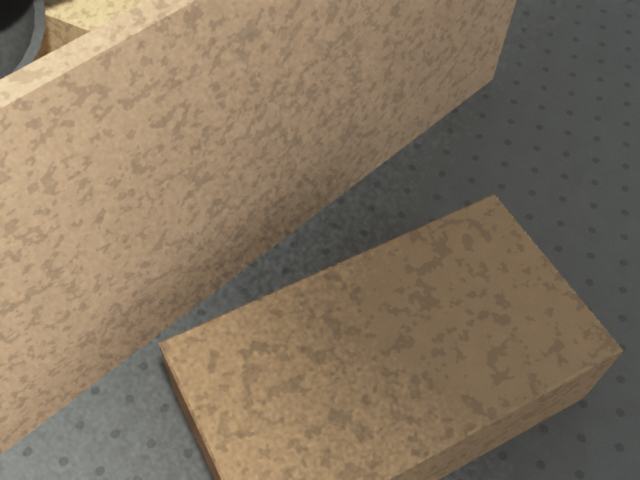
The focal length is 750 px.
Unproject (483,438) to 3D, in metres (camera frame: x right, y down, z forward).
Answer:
(0.046, 0.056, 0.212)

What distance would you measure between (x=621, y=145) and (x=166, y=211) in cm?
19.5

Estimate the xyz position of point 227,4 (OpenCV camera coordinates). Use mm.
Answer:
(-22, -55, 175)

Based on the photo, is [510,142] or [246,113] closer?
[246,113]

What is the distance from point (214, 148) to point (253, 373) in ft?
0.207

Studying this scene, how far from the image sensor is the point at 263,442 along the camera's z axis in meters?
0.196

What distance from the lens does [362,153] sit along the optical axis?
0.279 m

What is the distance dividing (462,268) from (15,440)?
146 mm

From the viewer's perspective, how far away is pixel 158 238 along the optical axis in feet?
0.709

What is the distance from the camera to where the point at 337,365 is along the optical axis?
209 millimetres

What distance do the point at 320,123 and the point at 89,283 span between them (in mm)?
88

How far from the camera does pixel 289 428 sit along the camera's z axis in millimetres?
198

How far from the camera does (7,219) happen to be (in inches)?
6.59

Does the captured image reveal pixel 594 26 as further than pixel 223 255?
Yes

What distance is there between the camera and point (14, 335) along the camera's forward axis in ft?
0.643

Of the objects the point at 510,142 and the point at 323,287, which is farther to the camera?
the point at 510,142

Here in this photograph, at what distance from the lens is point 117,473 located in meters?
0.227

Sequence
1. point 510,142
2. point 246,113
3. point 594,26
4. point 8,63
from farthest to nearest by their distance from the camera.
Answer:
point 594,26 > point 510,142 > point 8,63 > point 246,113

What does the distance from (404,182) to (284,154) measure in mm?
71

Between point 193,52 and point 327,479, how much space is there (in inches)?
4.36

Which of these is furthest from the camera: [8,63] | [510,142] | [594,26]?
[594,26]

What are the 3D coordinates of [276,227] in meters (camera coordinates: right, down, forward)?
(-0.015, -0.004, 0.266)

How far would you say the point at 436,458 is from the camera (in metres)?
0.201
